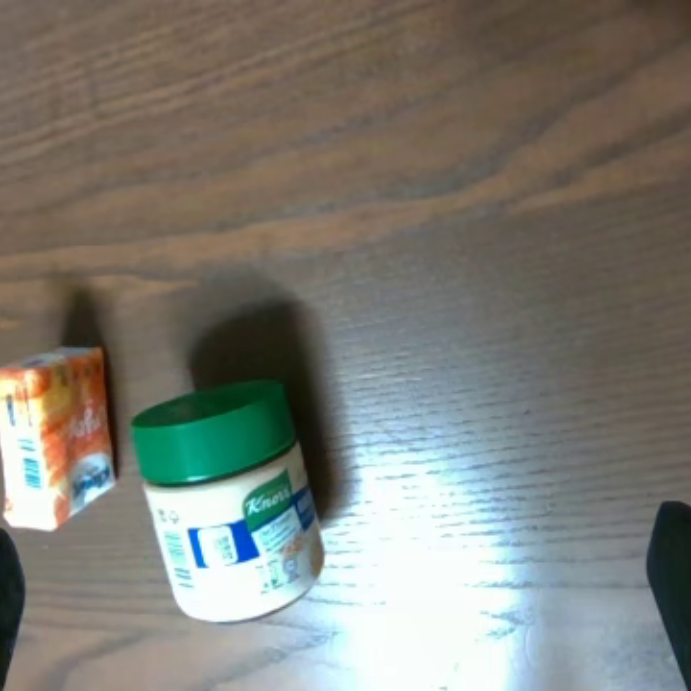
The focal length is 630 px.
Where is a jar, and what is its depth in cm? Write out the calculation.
Location: (219, 457)
Edges: (154, 522), (307, 484)
Apparent span = √((307 − 154)² + (522 − 484)²) = 158 px
Real span ≈ 6.1 cm
Depth = focal length × real span ÷ apparent span = 630 × 6.1 ÷ 158 = 24.3 cm
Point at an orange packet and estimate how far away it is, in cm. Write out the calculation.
Location: (48, 390)
Edges: (0, 444), (109, 432)
Apparent span = √((109 − 0)² + (444 − 432)²) = 110 px
Real span ≈ 4.9 cm
Depth = focal length × real span ÷ apparent span = 630 × 4.9 ÷ 110 = 28.1 cm
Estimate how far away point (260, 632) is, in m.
0.316
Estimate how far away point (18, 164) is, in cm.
30.1
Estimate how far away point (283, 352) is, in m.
0.281
